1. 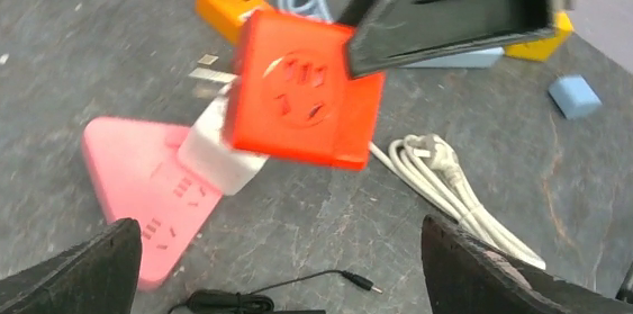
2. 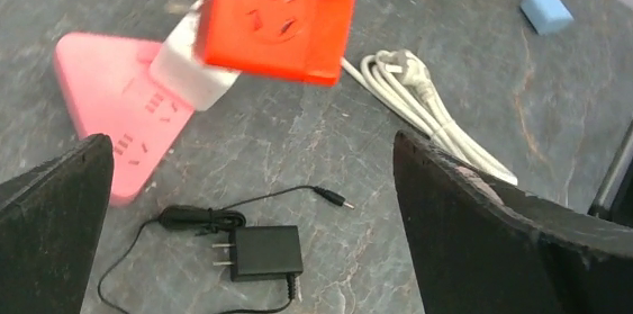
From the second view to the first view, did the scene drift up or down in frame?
down
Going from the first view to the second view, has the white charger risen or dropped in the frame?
risen
